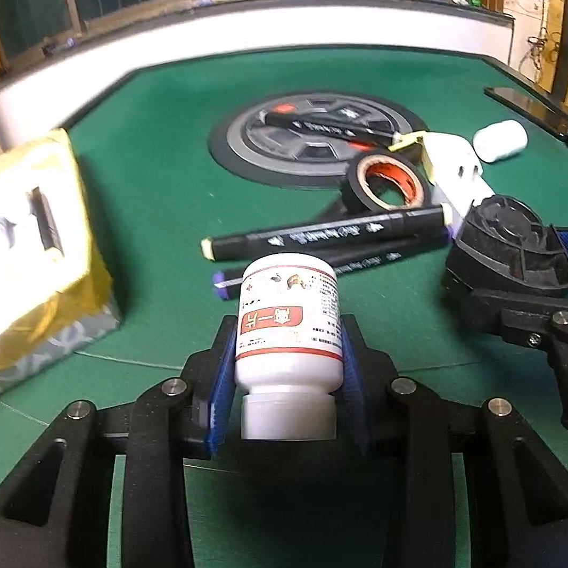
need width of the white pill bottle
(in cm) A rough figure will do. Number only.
3

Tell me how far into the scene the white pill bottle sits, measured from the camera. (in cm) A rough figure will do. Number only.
9

